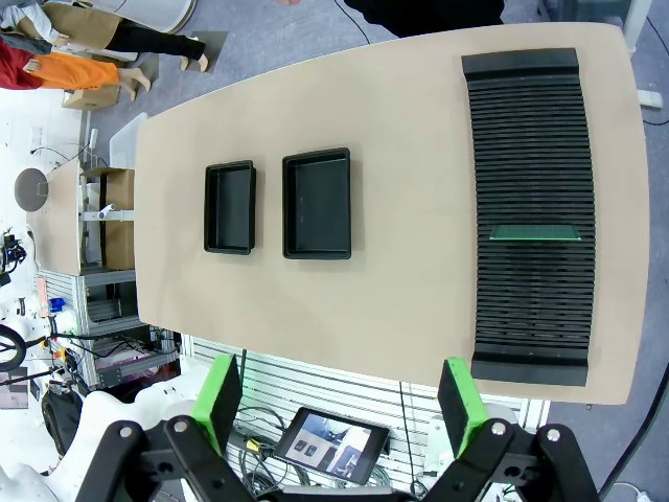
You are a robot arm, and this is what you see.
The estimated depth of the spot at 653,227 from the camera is 100.8 centimeters.
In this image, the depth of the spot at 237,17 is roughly 186.2 centimeters.
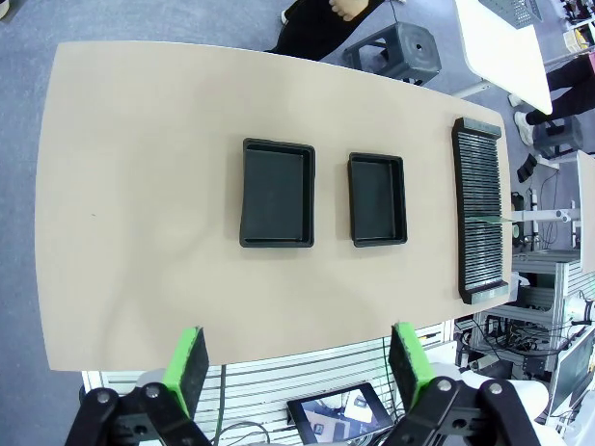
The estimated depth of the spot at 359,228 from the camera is 71.0 centimeters.
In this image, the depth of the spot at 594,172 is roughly 131.8 centimeters.
